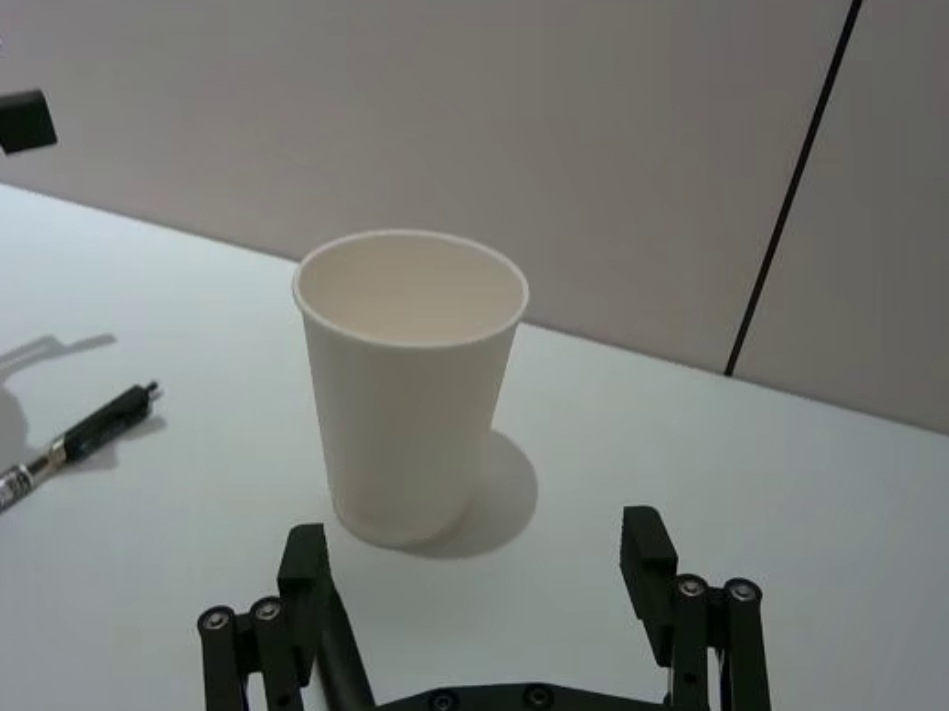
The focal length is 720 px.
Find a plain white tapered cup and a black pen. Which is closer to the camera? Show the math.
Plain white tapered cup: at (410, 384), depth ~ 24.7 cm
Black pen: at (22, 474), depth ~ 31.4 cm
Compare the depths: 24.7 < 31.4
Closer to the camera: plain white tapered cup
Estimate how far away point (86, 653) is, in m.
0.26
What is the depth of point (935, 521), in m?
0.34
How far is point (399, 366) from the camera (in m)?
0.24
